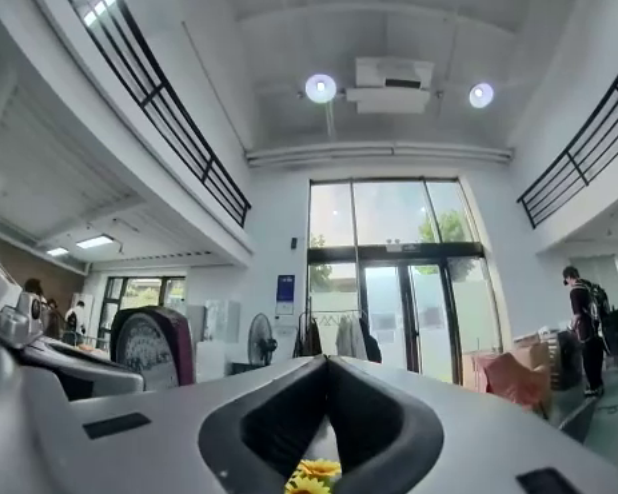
Identify whichever of the surface at 485,339 and the surface at 439,228 lies farther from the camera. the surface at 439,228
Identify whichever of the surface at 194,339 and the surface at 232,214 lies farther from the camera. the surface at 232,214
Identify whichever of the surface at 325,255 and the surface at 333,174 lies farther from the camera. the surface at 333,174
how far is the surface at 194,339 from the surface at 323,160 in real life
Round it. approximately 13 feet
What's the length of the vector from the surface at 485,339 to the surface at 439,228? Round it. approximately 7 feet
What's the depth of the surface at 323,160 in this frame? Round it. approximately 13 feet
Estimate how far the surface at 333,174 lies from the surface at 232,214 in the physical scene. Round it. approximately 7 feet
